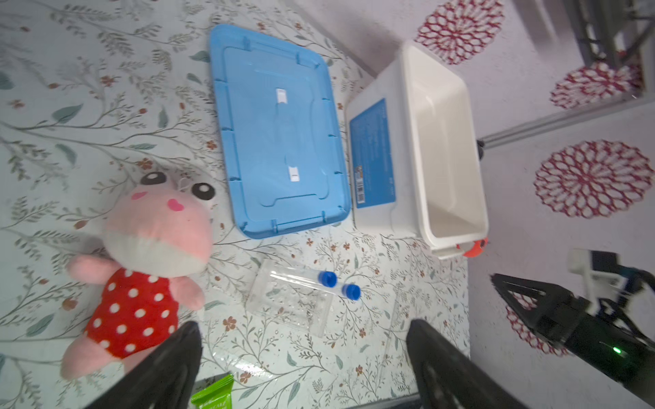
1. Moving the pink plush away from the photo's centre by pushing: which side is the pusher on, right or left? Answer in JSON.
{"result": "right"}
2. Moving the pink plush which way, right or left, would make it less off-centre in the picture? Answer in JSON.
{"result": "right"}
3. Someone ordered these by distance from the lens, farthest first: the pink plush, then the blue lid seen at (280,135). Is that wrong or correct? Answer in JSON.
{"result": "wrong"}
